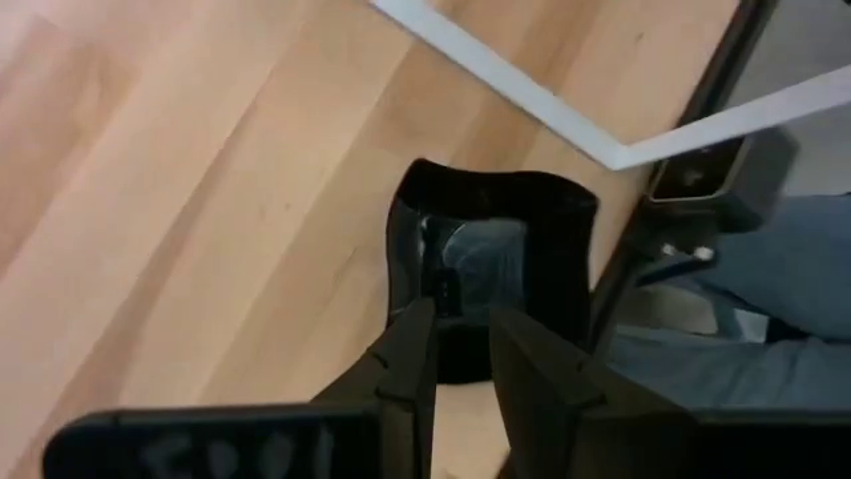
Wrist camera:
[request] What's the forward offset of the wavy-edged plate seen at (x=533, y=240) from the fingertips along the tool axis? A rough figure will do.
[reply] 10 cm
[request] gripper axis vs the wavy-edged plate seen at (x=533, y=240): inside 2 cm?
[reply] No
